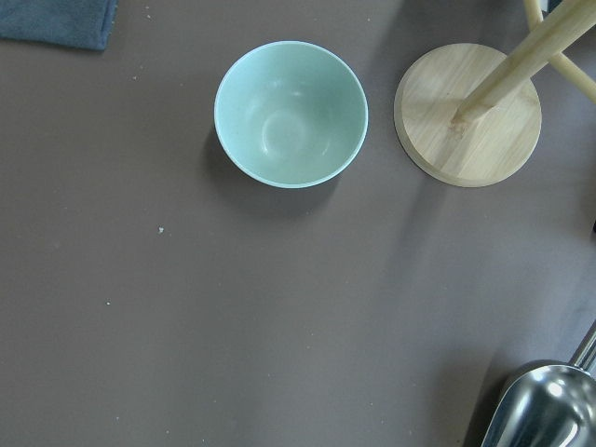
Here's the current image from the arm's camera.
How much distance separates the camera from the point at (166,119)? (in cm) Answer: 42.6 cm
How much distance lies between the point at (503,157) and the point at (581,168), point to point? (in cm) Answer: 8.8 cm
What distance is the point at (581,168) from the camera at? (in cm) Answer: 43.9 cm
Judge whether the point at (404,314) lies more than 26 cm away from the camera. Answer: Yes
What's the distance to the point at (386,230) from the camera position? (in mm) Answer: 421 mm
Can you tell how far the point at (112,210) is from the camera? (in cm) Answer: 41.1 cm
